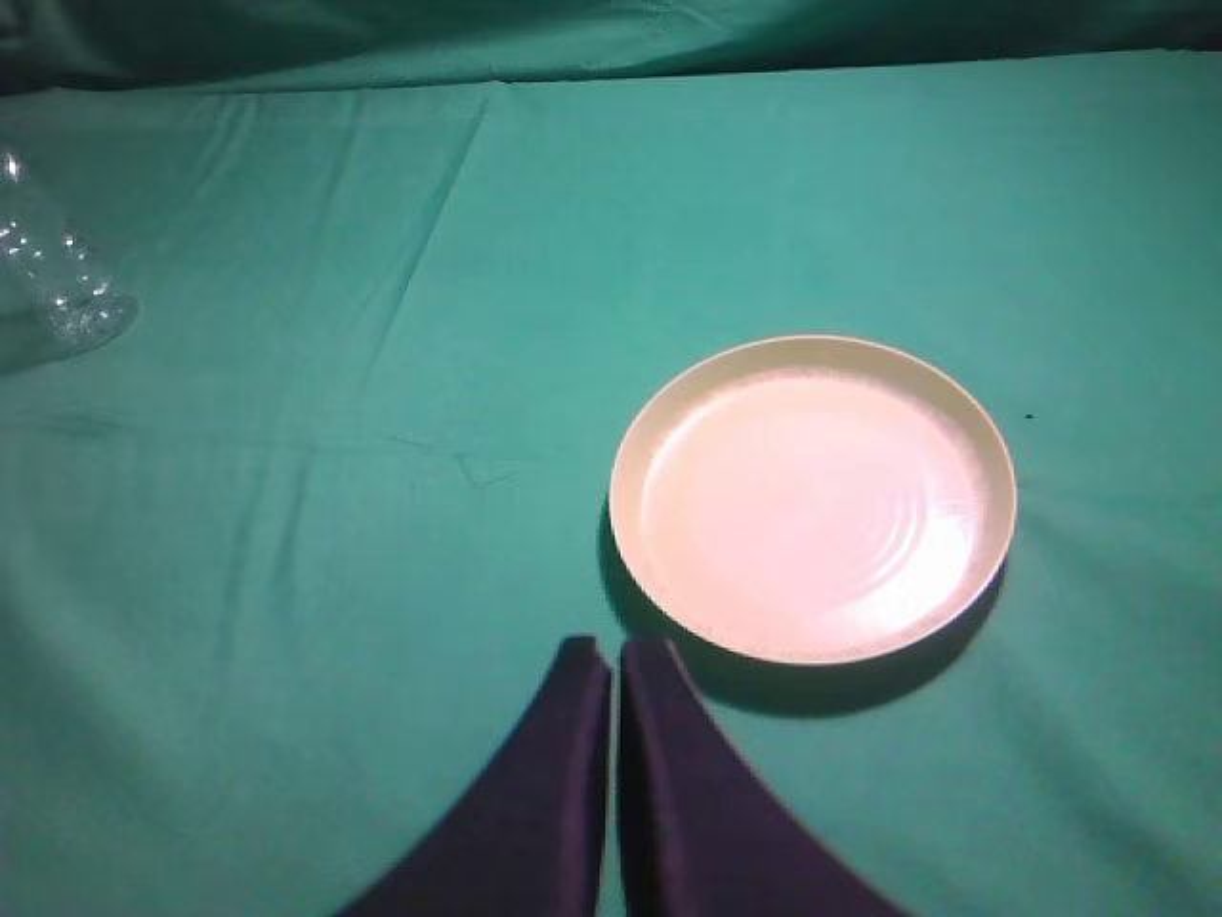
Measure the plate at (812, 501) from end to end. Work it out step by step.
Actual size ≈ 18.6 cm
Opposite edges: (610, 499), (1016, 499)
Apparent size = 1016 - 610 = 406 px
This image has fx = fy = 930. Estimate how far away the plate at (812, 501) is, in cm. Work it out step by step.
Depth = focal length × actual size / apparent size = 930 × 18.6 / 406 = 42.6 cm
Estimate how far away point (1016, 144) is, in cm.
58.8
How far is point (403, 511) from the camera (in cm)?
50.2
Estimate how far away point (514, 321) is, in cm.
57.7
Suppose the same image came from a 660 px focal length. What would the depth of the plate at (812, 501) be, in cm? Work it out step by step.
Depth = focal length × actual size / apparent size = 660 × 18.6 / 406 = 30.2 cm
